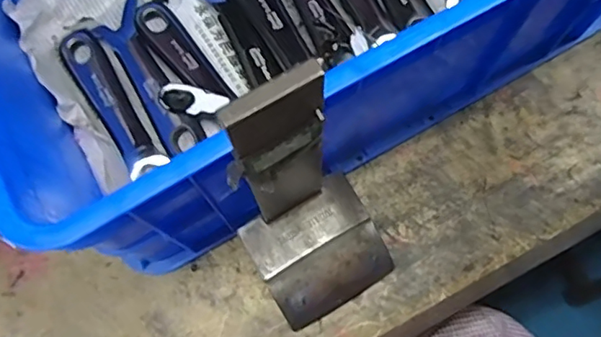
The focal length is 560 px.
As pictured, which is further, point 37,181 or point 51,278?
point 51,278

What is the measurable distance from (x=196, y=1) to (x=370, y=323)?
1.051 feet

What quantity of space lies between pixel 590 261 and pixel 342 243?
3.009 ft

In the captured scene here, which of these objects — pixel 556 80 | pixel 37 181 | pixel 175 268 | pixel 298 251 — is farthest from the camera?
pixel 556 80

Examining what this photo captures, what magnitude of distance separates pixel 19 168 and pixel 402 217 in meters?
0.301

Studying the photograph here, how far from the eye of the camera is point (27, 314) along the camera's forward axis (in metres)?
0.469

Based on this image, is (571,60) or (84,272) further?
(571,60)

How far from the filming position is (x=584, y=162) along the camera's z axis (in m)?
0.492

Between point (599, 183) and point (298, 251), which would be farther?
point (599, 183)

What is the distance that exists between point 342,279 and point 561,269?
87.6 cm

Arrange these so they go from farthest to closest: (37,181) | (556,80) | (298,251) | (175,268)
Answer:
(556,80) > (175,268) > (298,251) > (37,181)

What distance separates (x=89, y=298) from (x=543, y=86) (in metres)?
0.444

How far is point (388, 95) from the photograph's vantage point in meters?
0.526

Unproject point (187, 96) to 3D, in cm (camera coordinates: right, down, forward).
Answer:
(-9.2, -5.9, 45.8)

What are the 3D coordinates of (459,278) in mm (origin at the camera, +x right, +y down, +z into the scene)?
(133, 92, 470)

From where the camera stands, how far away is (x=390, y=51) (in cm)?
30.5

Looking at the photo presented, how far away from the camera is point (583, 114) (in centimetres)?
50.8

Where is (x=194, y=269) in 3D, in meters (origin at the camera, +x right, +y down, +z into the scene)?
(-0.089, 0.085, 0.475)

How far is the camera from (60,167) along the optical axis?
1.314 ft

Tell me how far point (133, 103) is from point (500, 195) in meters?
0.325

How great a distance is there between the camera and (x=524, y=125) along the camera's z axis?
505 mm

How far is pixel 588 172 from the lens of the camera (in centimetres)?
48.9

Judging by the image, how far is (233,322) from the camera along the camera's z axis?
0.462 meters
